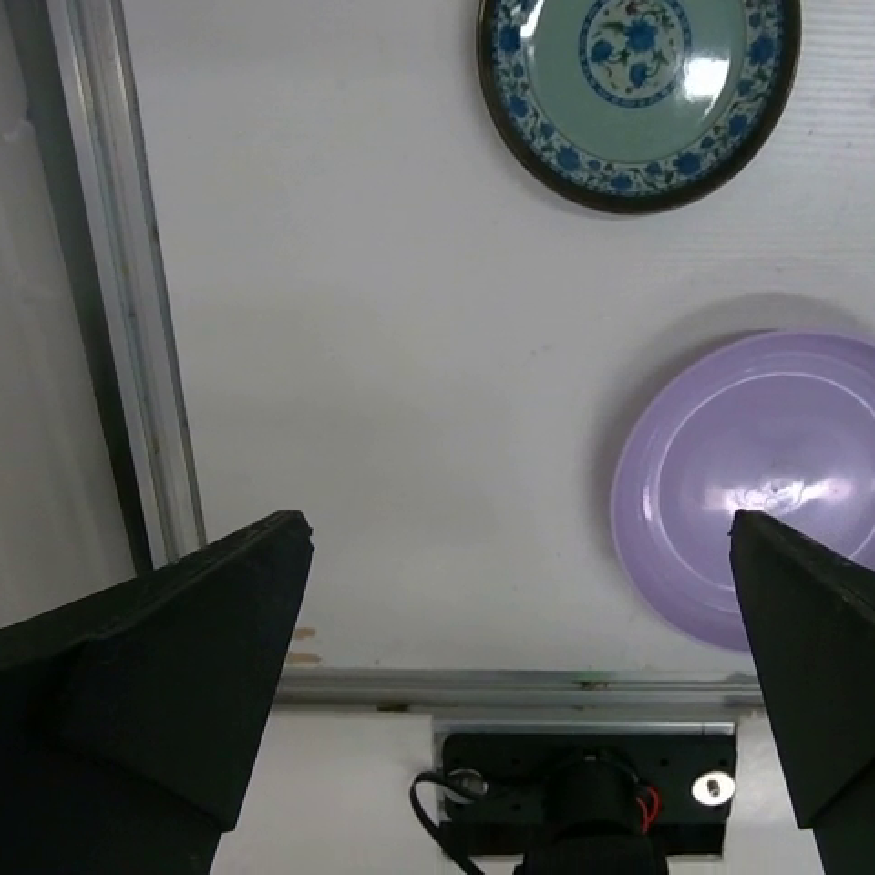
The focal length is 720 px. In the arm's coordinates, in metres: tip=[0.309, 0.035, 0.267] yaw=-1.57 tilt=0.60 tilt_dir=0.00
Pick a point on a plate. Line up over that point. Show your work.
Plate: at (823, 432)
Going straight down, the gripper lands at: (535, 344)
Error right in the image ≈ 0.164 m
Error up in the image ≈ -0.053 m
Image right, in the arm's axes = (cos(yaw), sin(yaw)) = (cos(-1.57), sin(-1.57)) = (0.001, -1.000)
Image up, in the arm's axes = (-sin(yaw), cos(yaw)) = (1.000, 0.001)
Move = error right × image right + error up × image up = 0.164 × (0.001, -1.000) + (-0.053) × (1.000, 0.001) = (-0.053, -0.164) m
New position = tip + move = (0.309, 0.035) + (-0.053, -0.164) = (0.256, -0.129) m
Distance to move = √((-0.053)² + (-0.164)²) = 0.172 m
Lined up before the move (within 0.02 m)? 0.172 ≥ 0.02, so no
